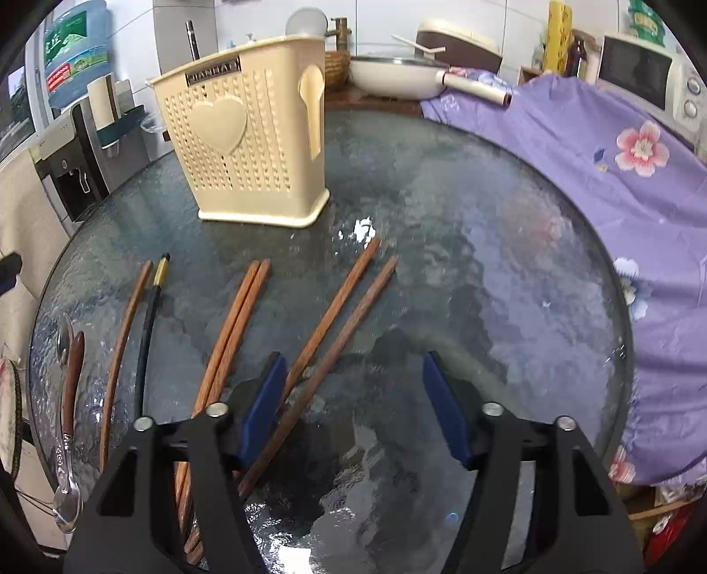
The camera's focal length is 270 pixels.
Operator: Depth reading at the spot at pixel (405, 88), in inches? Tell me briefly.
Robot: The spot at pixel (405, 88) is at a depth of 21.8 in.
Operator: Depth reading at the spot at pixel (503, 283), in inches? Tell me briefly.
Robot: The spot at pixel (503, 283) is at a depth of 7.4 in.
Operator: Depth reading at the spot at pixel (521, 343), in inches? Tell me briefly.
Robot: The spot at pixel (521, 343) is at a depth of 6.1 in.
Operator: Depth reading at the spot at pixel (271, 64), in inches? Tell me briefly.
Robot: The spot at pixel (271, 64) is at a depth of 4.8 in.
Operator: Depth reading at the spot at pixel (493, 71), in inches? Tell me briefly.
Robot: The spot at pixel (493, 71) is at a depth of 24.0 in.
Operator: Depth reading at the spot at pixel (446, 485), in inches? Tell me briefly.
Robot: The spot at pixel (446, 485) is at a depth of 4.0 in.
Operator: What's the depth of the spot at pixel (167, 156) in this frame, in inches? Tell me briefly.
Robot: In this image, the depth of the spot at pixel (167, 156) is roughly 16.6 in.
